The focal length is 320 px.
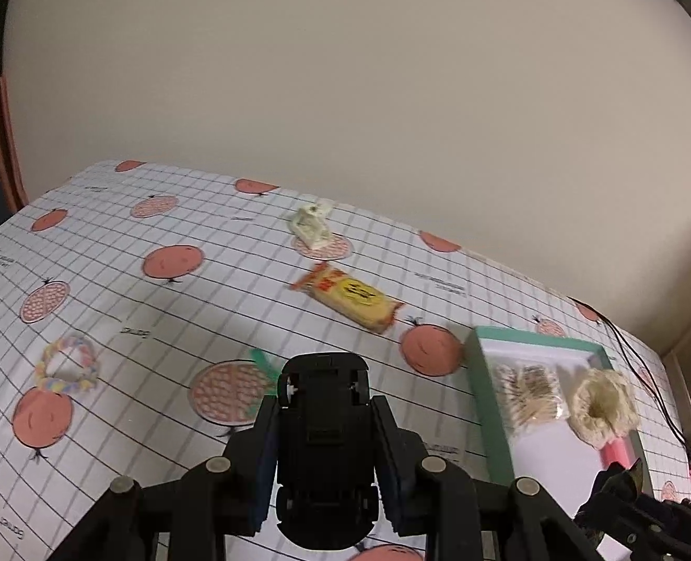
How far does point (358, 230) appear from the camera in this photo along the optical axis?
43.6 centimetres

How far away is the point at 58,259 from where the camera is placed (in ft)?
0.945

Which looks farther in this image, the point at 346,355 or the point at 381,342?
the point at 381,342

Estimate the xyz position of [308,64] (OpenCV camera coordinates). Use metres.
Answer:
(-0.050, -0.345, 0.423)

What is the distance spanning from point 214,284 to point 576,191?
21.17 inches

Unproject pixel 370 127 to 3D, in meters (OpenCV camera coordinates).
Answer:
(0.041, -0.240, 0.460)

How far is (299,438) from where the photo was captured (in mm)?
98

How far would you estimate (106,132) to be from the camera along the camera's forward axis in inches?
22.37

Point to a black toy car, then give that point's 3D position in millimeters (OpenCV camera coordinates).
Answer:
(324, 450), at (-6, 56, 95)

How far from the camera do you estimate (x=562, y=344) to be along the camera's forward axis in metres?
0.321

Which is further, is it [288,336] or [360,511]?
[288,336]

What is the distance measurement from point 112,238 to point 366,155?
0.391 m

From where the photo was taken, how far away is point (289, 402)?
0.110m

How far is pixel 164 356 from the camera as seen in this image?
0.764 ft

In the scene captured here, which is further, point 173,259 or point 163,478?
point 173,259

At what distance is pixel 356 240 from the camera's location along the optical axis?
0.417m

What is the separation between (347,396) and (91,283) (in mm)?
326

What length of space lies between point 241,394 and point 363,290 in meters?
0.147
